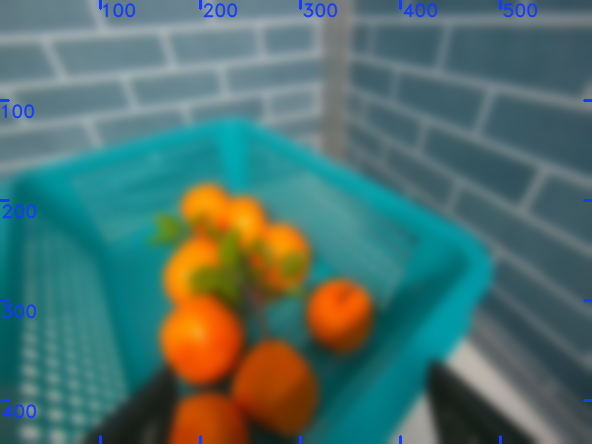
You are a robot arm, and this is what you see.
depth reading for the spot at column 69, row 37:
29.7 centimeters
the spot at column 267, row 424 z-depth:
15.0 centimeters
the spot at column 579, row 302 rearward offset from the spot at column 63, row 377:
6.0 centimeters
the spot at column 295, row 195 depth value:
29.4 centimeters
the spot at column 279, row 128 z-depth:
42.9 centimeters
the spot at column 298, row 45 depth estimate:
37.2 centimeters
